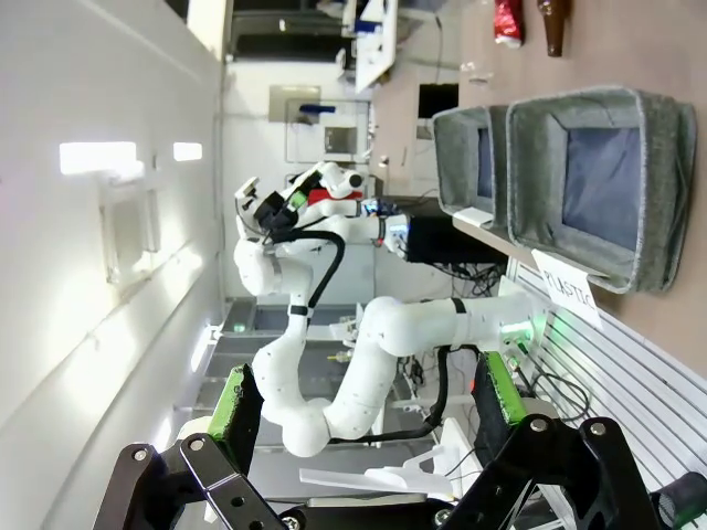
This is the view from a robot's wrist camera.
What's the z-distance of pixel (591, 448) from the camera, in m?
Approximately 0.09 meters.
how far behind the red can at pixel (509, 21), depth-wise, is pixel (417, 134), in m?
Approximately 1.51 meters.
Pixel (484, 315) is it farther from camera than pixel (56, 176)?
Nope.
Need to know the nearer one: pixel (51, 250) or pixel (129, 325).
Pixel (51, 250).
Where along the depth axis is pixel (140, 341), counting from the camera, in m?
Approximately 2.96 meters.
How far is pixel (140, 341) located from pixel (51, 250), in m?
Approximately 1.38 meters.
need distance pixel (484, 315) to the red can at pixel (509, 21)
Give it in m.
Approximately 0.65 meters.
